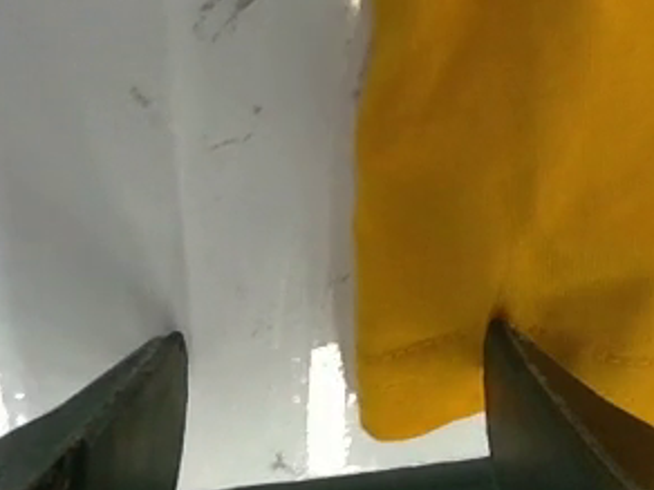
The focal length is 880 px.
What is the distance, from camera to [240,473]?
169mm

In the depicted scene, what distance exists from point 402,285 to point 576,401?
0.147ft

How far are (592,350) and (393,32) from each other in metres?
0.069

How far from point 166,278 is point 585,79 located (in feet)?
0.239

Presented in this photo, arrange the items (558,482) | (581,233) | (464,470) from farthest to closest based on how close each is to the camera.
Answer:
(464,470) → (581,233) → (558,482)

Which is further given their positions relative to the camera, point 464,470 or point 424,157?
point 464,470

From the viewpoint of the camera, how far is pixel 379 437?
16.5cm

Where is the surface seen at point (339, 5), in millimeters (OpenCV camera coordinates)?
(2, -35, 128)

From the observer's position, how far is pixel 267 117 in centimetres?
13.4

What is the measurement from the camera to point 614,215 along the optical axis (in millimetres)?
146

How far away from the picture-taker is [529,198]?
0.461 feet

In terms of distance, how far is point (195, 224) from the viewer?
0.460 ft

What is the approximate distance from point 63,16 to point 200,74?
20 millimetres

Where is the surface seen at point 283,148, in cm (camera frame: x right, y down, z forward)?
(-0.7, -1.5, 13.7)

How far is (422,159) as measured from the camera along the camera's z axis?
0.137 metres

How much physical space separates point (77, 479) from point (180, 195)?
5.7 cm

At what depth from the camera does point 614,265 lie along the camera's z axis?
0.150 meters

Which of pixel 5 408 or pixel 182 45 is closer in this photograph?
pixel 182 45

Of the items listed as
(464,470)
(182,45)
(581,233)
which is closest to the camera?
(182,45)

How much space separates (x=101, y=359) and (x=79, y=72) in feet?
0.164

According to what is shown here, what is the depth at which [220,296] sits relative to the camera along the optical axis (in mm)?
148

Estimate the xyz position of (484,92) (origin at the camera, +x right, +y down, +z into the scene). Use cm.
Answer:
(2.4, -2.3, 13.4)

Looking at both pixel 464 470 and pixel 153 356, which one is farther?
pixel 464 470
